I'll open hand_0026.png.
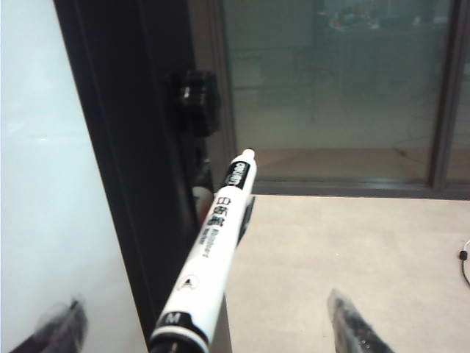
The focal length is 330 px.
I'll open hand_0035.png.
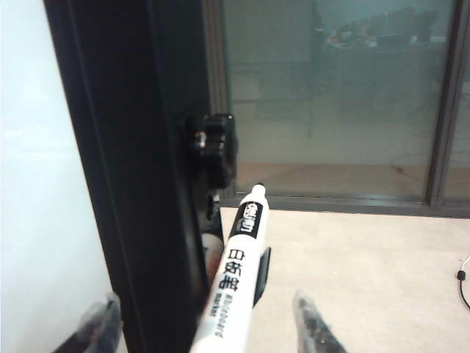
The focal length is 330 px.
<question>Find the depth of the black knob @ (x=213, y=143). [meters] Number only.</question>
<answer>0.10</answer>
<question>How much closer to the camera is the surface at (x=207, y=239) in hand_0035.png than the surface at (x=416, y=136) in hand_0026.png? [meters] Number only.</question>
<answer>1.68</answer>
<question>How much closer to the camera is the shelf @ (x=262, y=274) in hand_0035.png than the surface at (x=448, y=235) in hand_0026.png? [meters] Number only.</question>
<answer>1.46</answer>
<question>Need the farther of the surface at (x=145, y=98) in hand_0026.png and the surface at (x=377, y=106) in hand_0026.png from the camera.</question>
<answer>surface at (x=377, y=106) in hand_0026.png</answer>
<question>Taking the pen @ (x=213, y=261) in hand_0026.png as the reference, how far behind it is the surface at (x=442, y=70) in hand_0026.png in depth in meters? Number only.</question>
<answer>1.54</answer>
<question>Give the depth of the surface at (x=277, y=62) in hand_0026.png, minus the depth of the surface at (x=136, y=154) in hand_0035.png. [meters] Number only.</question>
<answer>1.56</answer>
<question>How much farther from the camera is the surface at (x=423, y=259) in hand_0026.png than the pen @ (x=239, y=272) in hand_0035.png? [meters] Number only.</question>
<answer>1.32</answer>
